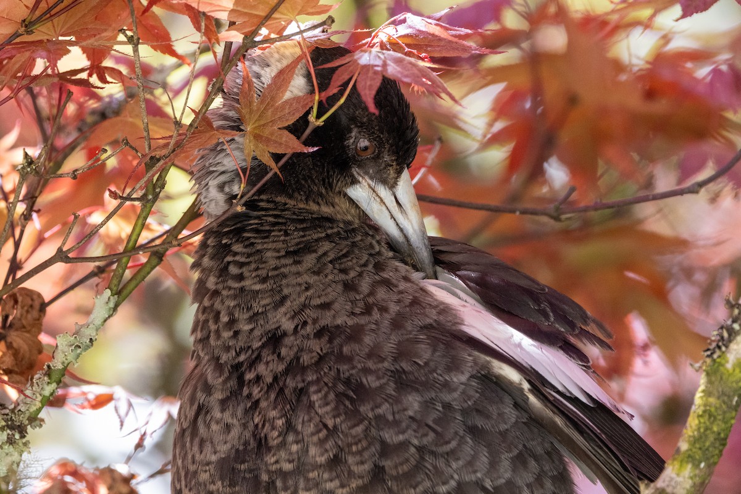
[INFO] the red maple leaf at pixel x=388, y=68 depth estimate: 0.46 m
